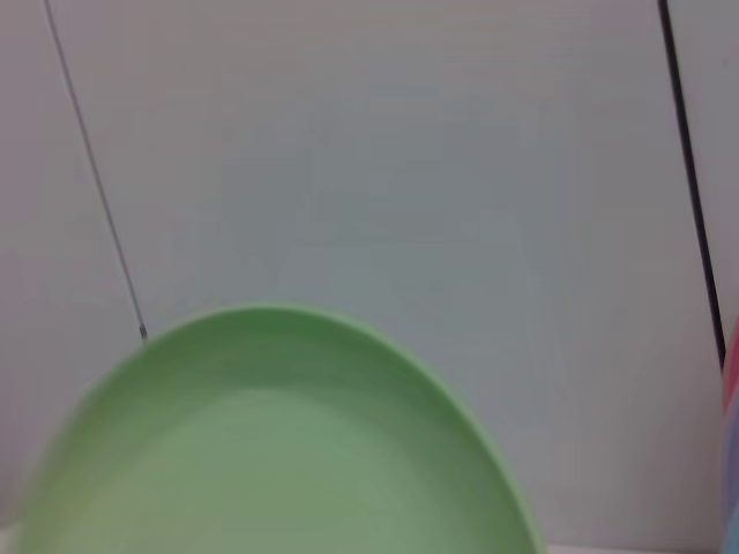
Q1. How far is pixel x=554, y=157 from me, looking through this camera?
A1. 15.1 inches.

Q2. Pixel x=595, y=521 or pixel x=686, y=339: which one is nearer the camera?
A2. Pixel x=686, y=339.

Q3. Under 7 inches from the camera, pixel x=617, y=38? (Y/N)
A3. N.

Q4. How far does the camera sit from pixel x=285, y=122?
A4. 16.6 inches.

Q5. What distance separates pixel x=572, y=216 from pixel x=621, y=277?
A5. 1.8 inches.

Q6. What's the range from the camera to pixel x=621, y=277?
A6. 15.6 inches.

Q7. Can you tell if pixel x=572, y=216 is more than 20 inches away from the camera? (Y/N)
A7. N.

